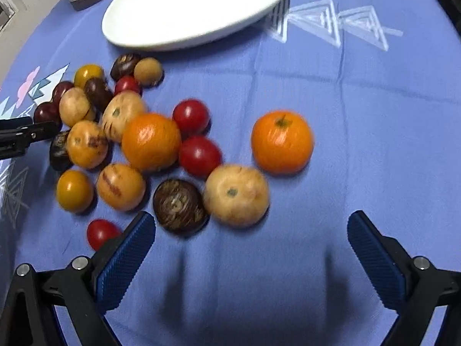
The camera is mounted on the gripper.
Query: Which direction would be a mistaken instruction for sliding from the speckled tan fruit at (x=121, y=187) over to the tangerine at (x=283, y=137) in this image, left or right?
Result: left
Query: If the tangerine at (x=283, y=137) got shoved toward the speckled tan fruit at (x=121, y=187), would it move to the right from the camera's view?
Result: no
